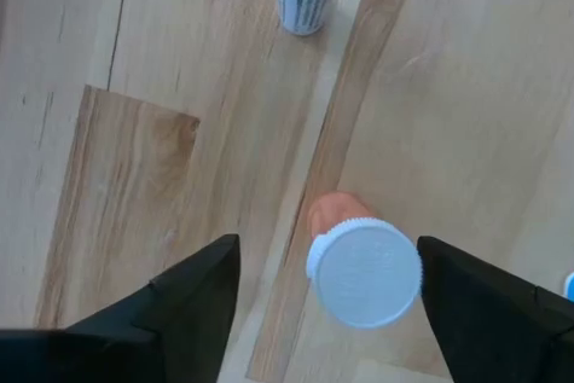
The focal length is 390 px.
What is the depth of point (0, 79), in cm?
14.3
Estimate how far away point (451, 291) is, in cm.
8.6
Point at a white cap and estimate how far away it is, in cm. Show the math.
Location: (363, 268)
Edge pixels: (342, 222), (391, 321)
Apparent size = √((391 − 342)² + (321 − 222)²) = 110 px
True size ≈ 2.6 cm
Depth = focal length × true size / apparent size = 390 × 2.6 / 110 = 9.2 cm
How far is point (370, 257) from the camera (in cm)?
8.9
